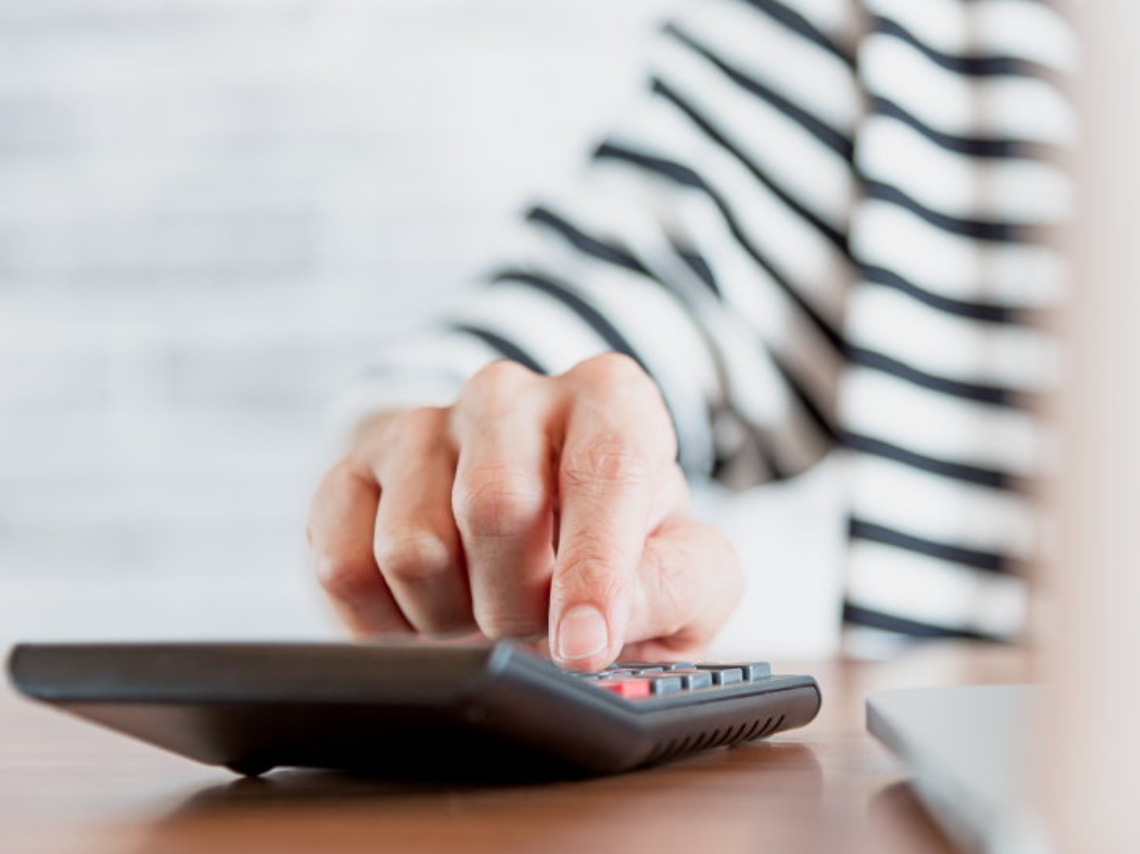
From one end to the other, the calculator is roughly 170 millimetres.
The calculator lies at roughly 354 millimetres from the camera.
